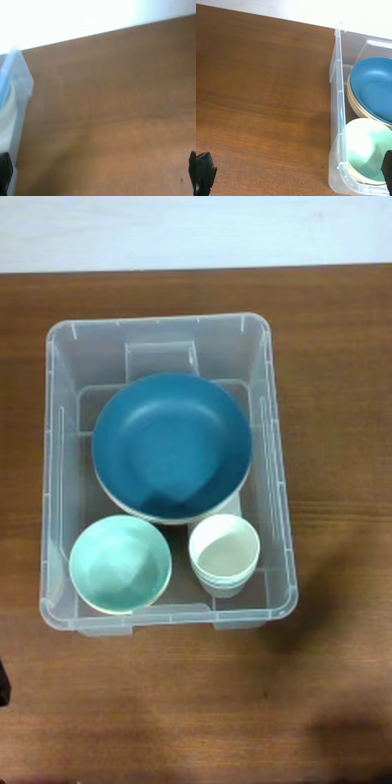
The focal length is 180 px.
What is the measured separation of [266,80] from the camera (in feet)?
1.565

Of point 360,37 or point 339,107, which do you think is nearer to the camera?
point 339,107

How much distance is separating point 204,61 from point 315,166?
1.318ft

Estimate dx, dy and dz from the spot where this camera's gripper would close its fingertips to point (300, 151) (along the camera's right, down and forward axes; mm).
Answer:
(12, 78, 275)

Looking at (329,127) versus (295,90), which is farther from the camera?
(295,90)

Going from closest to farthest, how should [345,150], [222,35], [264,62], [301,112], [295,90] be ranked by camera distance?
[345,150] → [301,112] → [295,90] → [264,62] → [222,35]

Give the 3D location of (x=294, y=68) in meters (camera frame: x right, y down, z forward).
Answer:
(0.001, -0.084, 0.513)

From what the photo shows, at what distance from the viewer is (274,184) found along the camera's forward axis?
1.078 feet

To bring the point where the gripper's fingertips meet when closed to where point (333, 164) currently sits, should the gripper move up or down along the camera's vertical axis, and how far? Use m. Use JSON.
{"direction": "down", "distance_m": 0.092}

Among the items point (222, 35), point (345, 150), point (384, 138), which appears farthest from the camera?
point (222, 35)

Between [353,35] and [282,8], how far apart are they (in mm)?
316

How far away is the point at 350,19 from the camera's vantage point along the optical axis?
0.631m

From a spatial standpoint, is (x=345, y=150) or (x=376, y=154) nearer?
(x=345, y=150)

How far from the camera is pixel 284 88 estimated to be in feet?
1.531

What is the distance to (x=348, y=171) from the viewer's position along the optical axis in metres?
0.231

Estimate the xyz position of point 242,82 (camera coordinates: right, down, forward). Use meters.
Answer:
(-0.132, -0.040, 0.465)

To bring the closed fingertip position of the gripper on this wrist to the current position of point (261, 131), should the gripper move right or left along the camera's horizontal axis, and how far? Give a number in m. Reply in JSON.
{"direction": "left", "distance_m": 0.074}

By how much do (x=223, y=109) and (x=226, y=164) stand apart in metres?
0.127

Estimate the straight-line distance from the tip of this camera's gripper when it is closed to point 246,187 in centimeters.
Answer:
27.4

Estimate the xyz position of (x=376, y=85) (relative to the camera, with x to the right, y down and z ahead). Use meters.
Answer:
(0.219, -0.033, 0.461)

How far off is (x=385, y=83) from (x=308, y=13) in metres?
0.372

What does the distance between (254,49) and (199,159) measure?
1.648 feet

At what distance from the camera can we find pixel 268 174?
338mm

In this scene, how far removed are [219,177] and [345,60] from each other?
16.96 inches

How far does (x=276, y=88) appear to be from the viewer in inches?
18.21

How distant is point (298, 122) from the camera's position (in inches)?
16.16

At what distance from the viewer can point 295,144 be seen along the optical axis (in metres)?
0.378
